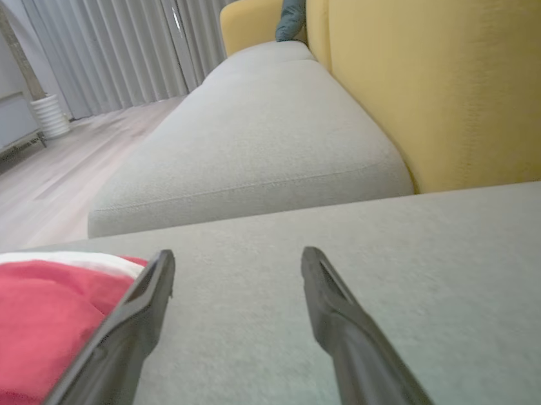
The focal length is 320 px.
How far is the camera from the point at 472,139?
1.355ft

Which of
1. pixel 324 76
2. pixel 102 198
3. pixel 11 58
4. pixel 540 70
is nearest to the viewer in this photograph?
pixel 540 70

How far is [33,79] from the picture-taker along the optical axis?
288.5cm

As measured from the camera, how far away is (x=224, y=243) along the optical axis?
0.950 feet

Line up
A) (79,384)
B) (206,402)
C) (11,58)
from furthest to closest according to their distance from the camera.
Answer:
1. (11,58)
2. (206,402)
3. (79,384)

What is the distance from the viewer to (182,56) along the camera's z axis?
133.86 inches

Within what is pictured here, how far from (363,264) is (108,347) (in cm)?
19.5

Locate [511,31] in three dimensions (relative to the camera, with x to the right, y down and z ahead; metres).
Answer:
(0.237, -0.168, 0.347)

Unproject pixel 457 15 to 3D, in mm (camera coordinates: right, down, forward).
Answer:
(200, -201, 378)

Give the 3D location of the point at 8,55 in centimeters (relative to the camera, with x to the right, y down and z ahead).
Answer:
(-240.8, -137.6, 274.8)

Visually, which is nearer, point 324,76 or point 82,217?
point 324,76

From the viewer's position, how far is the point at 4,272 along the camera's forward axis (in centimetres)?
19.4

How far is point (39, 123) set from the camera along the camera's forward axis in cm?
278.1

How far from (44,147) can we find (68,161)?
2.871 ft

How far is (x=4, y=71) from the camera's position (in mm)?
2682

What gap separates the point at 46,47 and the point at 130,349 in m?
4.334

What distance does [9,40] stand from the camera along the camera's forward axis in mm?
2662

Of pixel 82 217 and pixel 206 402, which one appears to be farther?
pixel 82 217

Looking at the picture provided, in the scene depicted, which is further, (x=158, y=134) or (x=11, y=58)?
(x=11, y=58)

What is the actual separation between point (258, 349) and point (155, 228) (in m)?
0.377

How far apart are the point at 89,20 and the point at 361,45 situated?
11.405 feet

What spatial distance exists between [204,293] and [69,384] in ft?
0.570

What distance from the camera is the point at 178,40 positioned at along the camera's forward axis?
3330 mm
